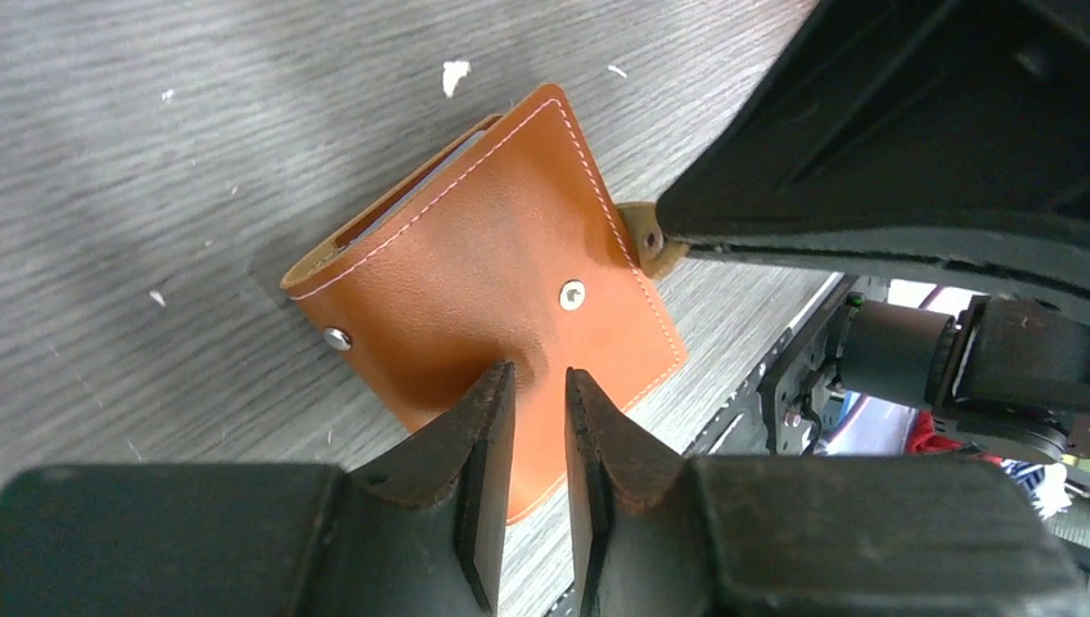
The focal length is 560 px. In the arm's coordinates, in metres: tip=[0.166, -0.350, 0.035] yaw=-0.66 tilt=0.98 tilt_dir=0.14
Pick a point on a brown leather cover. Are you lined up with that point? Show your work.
Brown leather cover: pixel (437, 292)
Going straight down, the gripper lands at: (531, 377)
Offset right in the image: about -0.027 m
Offset up in the image: about 0.027 m
Image right, in the arm's axes = (cos(yaw), sin(yaw)) = (cos(-0.66), sin(-0.66)) = (0.790, -0.613)
Image up, in the arm's axes = (-sin(yaw), cos(yaw)) = (0.613, 0.790)
Move = offset right * image right + offset up * image up = -0.027 * (0.790, -0.613) + 0.027 * (0.613, 0.790) = (-0.005, 0.038) m
Target = tip + move = (0.166, -0.350) + (-0.005, 0.038) = (0.161, -0.312) m
Length of the move = sqrt((-0.005)^2 + 0.038^2) = 0.038 m
Lined up (within 0.02 m)? 0.038 >= 0.02, so no
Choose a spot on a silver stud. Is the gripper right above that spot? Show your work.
Silver stud: pixel (338, 341)
Going straight down, the gripper lands at: (531, 377)
Offset right in the image: about -0.048 m
Offset up in the image: about 0.018 m
Image right, in the arm's axes = (cos(yaw), sin(yaw)) = (cos(-0.66), sin(-0.66)) = (0.790, -0.613)
Image up, in the arm's axes = (-sin(yaw), cos(yaw)) = (0.613, 0.790)
Move = offset right * image right + offset up * image up = -0.048 * (0.790, -0.613) + 0.018 * (0.613, 0.790) = (-0.027, 0.044) m
Target = tip + move = (0.166, -0.350) + (-0.027, 0.044) = (0.139, -0.306) m
Length of the move = sqrt((-0.027)^2 + 0.044^2) = 0.052 m
Lined up (within 0.02 m)? 0.052 >= 0.02, so no
